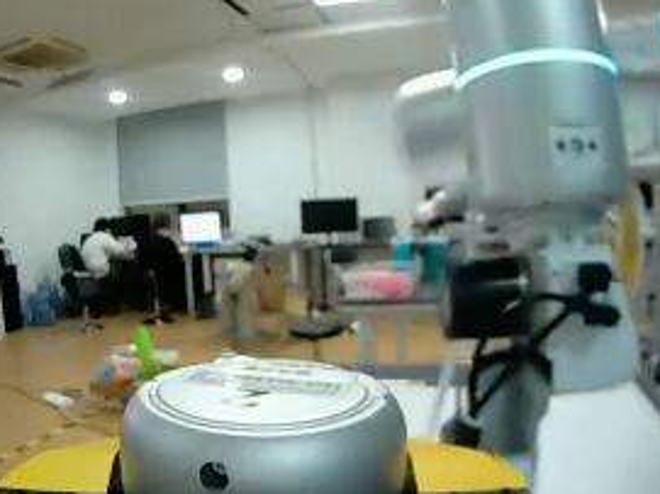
(1) Which one is more distant from the lens: the point at [181, 239] or the point at [10, 422]?
Solution: the point at [181, 239]
(2) Calculate the distance from the point at [113, 227] to the point at [181, 239]. In m, please.
Solution: It comes to 0.81 m.
(3) does the point at [220, 40] exceed 5.6 m in distance from the camera
Solution: No.
(4) How much more distant from the viewpoint is the point at [113, 227] than the point at [378, 266] in m?
Solution: The point at [113, 227] is farther by 3.36 m.
(5) Where along the depth axis is the point at [20, 458], counting from the camera in m?
Solution: Somewhere near 1.92 m.
(6) Give me the depth of the point at [10, 10]. In m, please.
Solution: The camera is 2.83 m from the point at [10, 10].
(7) Judging from the image, how far is the point at [20, 458] from the point at [10, 422] in m?
Solution: It's about 0.51 m.
